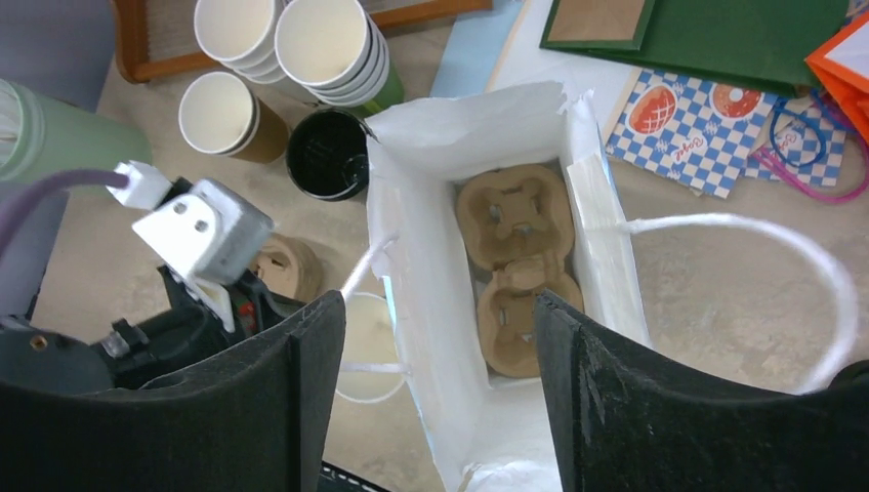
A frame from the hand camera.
Estimate the left/right move needed to align the gripper with the cardboard cup carrier near (518, 257). -> Right by 3.1 inches
Moving forward 3 inches along where it's aimed, does the hand stay short of the bag near (410, 257)? -> Yes
From the wrist camera, does the bag near (410, 257) show up left or right of the gripper? -> Left
How far past the fingertips, in the pointing direction, is the cardboard cup carrier near (518, 257)? -> 7.9 inches
